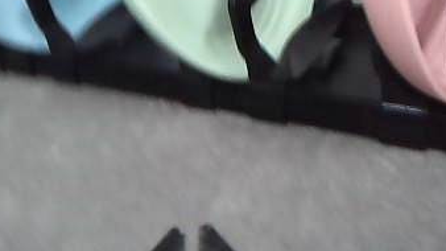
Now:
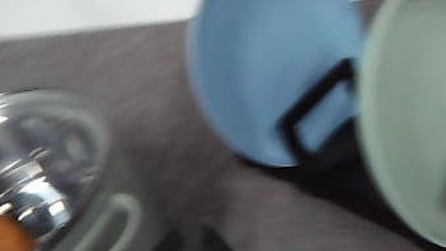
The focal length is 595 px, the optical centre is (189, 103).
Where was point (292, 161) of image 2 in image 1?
[47, 44]
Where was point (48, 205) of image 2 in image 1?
out of view
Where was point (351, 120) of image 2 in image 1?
[119, 4]
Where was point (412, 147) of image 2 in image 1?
out of view
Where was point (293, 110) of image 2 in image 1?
out of view
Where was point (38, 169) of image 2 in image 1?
out of view
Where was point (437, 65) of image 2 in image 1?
out of view
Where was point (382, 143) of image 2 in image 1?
out of view
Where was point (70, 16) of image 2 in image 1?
out of view
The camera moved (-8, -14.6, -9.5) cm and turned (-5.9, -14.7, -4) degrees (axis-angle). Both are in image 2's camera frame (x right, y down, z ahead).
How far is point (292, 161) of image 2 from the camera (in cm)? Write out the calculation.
Same point in image 1: (47, 44)
Lens distortion: small
Without the rotation = (47, 44) rotated by (5.9, 14.7, 4) degrees = (208, -21)
Disparity in y = -21 − 161 = -182 px
Pixels from centre = -21 − 103 = -124 px
Depth = (focal length × move down − pixels from centre × move ahead) ÷ disparity = (595 × (-14.6) − (-124) × (-9.5)) ÷ (-182) = (-8687 − 1178) ÷ (-182) = -9865 ÷ (-182) = 54.2 cm
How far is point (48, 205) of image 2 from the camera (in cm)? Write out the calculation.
Same point in image 1: out of view, so can't triangulate
Depth ≈ 56.3 cm
